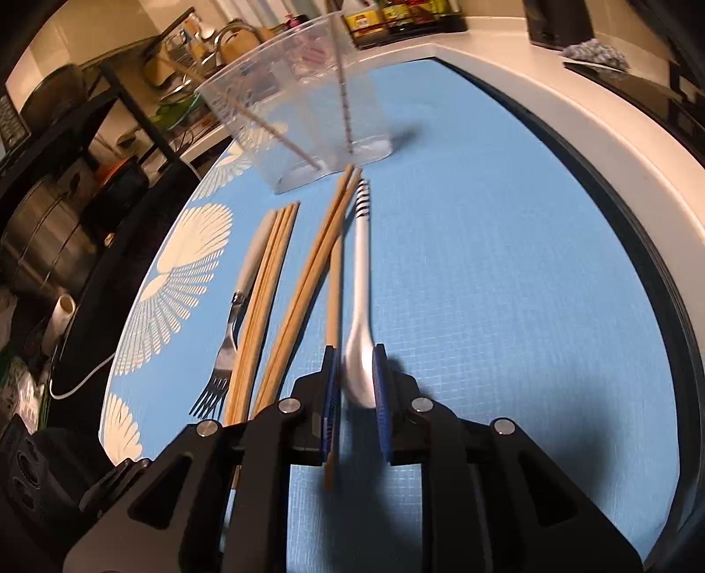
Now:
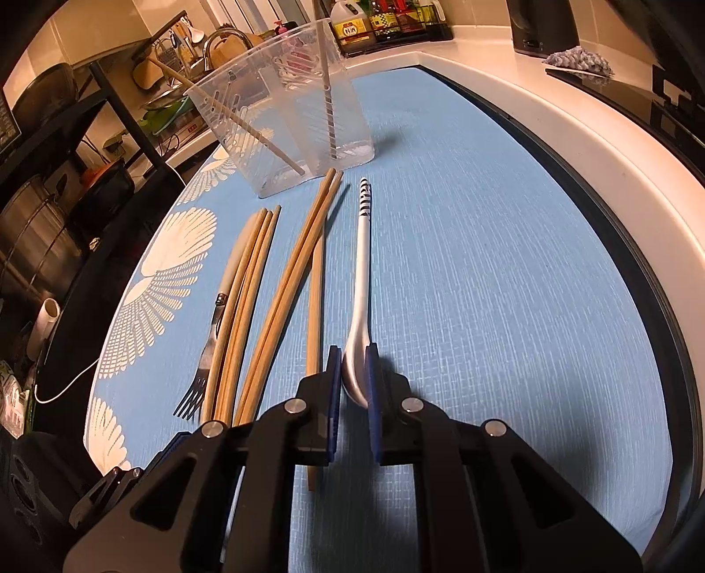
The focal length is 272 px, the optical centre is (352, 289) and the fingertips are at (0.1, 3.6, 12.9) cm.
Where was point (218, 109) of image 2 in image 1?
[231, 104]
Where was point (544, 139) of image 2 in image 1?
[563, 135]
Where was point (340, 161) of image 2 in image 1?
[357, 156]
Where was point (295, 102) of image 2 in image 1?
[309, 96]
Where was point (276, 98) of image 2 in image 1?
[290, 92]
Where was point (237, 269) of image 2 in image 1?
[255, 267]
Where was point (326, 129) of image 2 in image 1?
[342, 124]
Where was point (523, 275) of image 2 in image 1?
[545, 280]
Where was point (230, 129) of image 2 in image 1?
[243, 125]
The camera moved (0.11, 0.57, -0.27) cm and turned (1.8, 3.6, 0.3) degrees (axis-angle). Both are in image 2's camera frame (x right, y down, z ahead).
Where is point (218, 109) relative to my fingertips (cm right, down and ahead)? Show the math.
In image 1: (231, 104)
Lens distortion: too large to triangulate
Depth by eye ≈ 19.7 cm
Right of the camera ≈ -13.0 cm
Down from the camera ≈ -17.5 cm
From the fingertips = (right, down, depth) - fingertips = (-13.0, -17.5, 19.7) - (0.1, 3.6, 12.9) = (-13.1, -21.1, 6.8) cm
If I closed now, would that point be between the fingertips? no
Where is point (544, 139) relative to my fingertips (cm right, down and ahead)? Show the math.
In image 1: (563, 135)
Lens distortion: too large to triangulate
Depth by eye ≈ 16.2 cm
Right of the camera ≈ 16.5 cm
Down from the camera ≈ -12.8 cm
From the fingertips = (right, down, depth) - fingertips = (16.5, -12.8, 16.2) - (0.1, 3.6, 12.9) = (16.4, -16.4, 3.3) cm
If I closed now, would that point be between the fingertips? no
